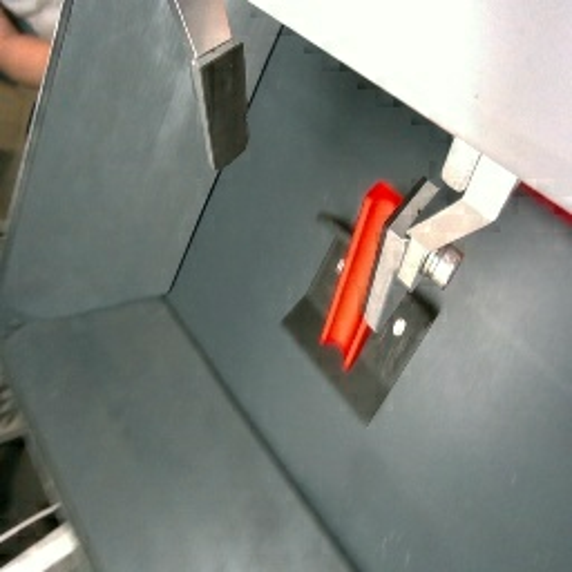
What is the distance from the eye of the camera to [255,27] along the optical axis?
15.77 inches

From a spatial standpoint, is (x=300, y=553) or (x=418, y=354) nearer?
(x=418, y=354)

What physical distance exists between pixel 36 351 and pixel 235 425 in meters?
0.29

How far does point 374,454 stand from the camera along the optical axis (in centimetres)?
37.4

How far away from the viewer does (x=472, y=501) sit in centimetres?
33.0

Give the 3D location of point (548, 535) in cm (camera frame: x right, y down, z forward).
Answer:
(23.4, 16.3, 30.2)

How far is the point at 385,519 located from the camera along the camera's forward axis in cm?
37.0

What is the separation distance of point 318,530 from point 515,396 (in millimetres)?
232

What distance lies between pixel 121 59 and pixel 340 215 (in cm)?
28.3

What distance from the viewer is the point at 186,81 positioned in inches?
16.18

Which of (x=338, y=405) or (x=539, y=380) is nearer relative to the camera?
(x=539, y=380)

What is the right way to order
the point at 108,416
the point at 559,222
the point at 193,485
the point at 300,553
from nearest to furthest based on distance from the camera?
the point at 559,222, the point at 300,553, the point at 193,485, the point at 108,416

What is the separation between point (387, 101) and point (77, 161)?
0.37 m

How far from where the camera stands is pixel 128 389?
460 millimetres

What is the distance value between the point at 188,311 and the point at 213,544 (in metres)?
0.23

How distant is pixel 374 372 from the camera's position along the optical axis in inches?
14.31

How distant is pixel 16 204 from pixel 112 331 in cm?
16.8

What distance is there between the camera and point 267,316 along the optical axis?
0.43m

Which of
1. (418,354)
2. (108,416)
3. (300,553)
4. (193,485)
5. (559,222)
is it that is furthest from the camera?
(108,416)

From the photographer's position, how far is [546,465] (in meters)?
0.30

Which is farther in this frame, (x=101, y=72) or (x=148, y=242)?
(x=148, y=242)

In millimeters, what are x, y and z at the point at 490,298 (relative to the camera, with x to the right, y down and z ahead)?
(193, 8, 317)

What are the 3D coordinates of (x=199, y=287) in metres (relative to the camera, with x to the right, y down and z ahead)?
(-0.110, 0.001, 0.485)
